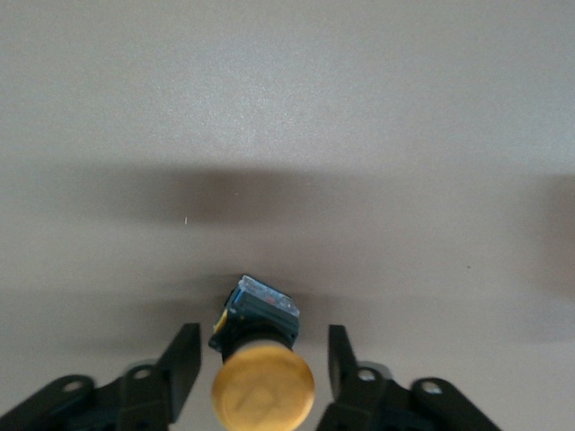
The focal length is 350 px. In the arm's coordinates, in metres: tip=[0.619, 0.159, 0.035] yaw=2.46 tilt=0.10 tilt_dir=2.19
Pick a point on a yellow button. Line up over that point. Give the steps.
Yellow button: at (262, 382)
Where the gripper would land: (266, 343)
Offset right in the image ≈ -0.003 m
Offset up in the image ≈ 0.009 m (as if seen from straight overhead; perspective puts the point's pixel below the landing spot)
Image right, in the arm's axes = (cos(yaw), sin(yaw)) = (cos(2.46), sin(2.46)) = (-0.777, 0.630)
Image up, in the arm's axes = (-sin(yaw), cos(yaw)) = (-0.630, -0.777)
Move = offset right * image right + offset up * image up = -0.003 * (-0.777, 0.630) + 0.009 * (-0.630, -0.777) = (-0.003, -0.009) m
New position = tip + move = (0.619, 0.159) + (-0.003, -0.009) = (0.616, 0.150) m
Length of the move = sqrt((-0.003)^2 + (-0.009)^2) = 0.009 m
Lined up to begin with (within 0.02 m)? 0.009 < 0.02, so yes
